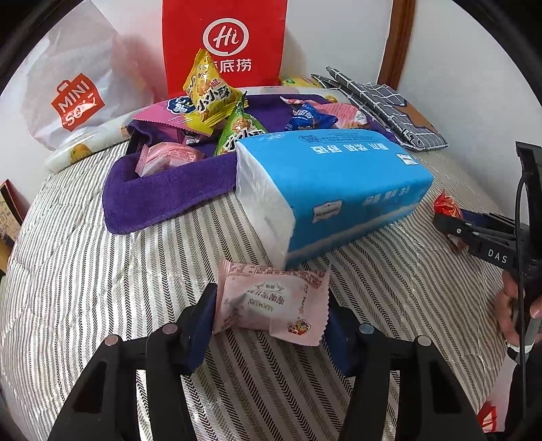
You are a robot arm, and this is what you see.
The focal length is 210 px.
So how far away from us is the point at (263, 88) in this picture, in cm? roughly 31.0 centimeters
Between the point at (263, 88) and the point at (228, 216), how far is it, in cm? roughly 29.2 centimeters
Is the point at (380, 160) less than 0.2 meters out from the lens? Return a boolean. true
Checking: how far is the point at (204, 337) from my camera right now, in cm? roughly 8.1 centimeters
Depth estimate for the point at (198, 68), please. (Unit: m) roughly 0.158 meters
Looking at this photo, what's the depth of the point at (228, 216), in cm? roughly 16.6 centimeters
